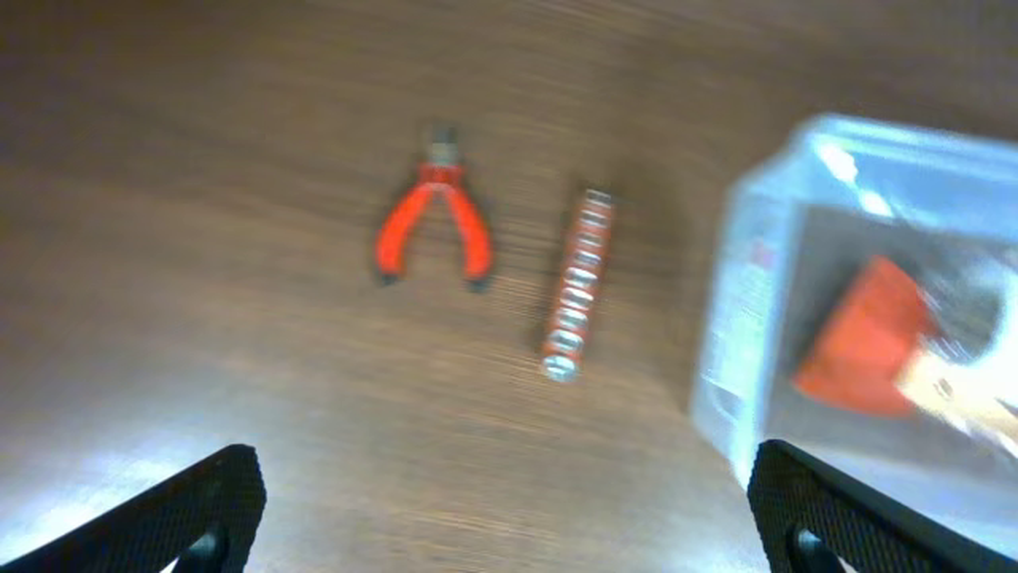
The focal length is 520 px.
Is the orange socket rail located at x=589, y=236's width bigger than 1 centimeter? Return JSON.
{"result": true}
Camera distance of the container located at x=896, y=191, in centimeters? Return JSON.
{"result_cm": 29.4}
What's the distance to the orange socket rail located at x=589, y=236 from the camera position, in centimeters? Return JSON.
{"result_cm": 32.8}
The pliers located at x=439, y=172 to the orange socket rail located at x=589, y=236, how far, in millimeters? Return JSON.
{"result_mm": 104}
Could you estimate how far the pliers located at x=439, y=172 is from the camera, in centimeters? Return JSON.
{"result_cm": 33.1}
